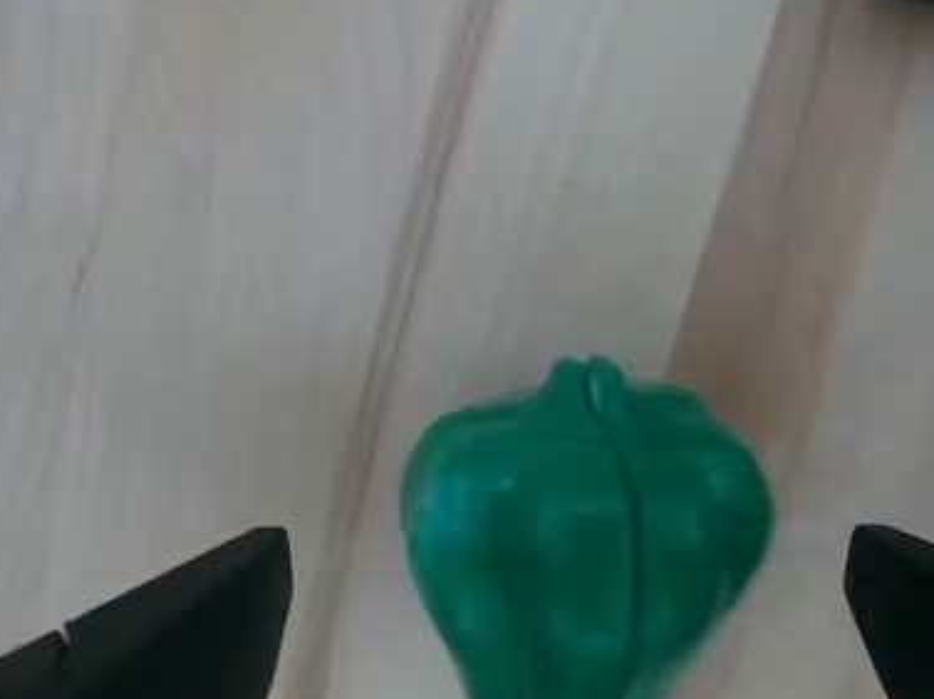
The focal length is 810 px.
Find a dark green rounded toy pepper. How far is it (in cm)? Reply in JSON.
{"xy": [588, 563], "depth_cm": 11.1}
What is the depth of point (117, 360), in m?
0.132
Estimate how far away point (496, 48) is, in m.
0.123
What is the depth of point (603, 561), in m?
0.111
